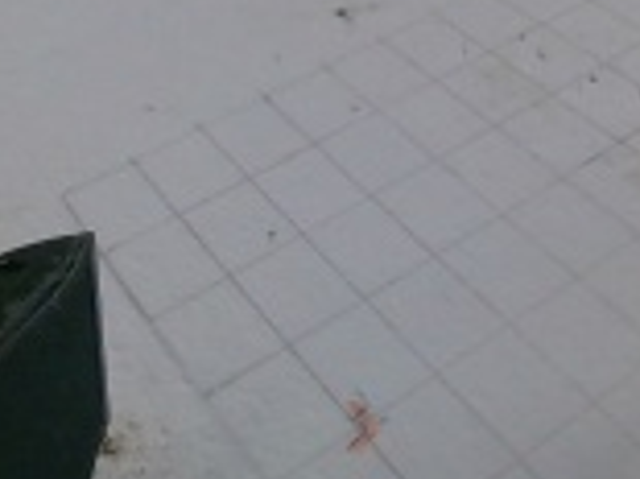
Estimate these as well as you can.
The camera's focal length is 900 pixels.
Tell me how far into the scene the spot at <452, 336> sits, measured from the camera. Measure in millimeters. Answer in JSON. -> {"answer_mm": 182}
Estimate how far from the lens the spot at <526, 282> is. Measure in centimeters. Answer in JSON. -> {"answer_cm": 19.1}
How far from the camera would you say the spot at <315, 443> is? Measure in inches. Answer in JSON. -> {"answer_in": 6.5}
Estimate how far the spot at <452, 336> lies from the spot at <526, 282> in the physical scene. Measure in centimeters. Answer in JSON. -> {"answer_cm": 2.2}
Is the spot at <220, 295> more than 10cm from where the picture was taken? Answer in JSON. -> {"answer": true}
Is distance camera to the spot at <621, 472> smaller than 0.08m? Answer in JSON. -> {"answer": false}
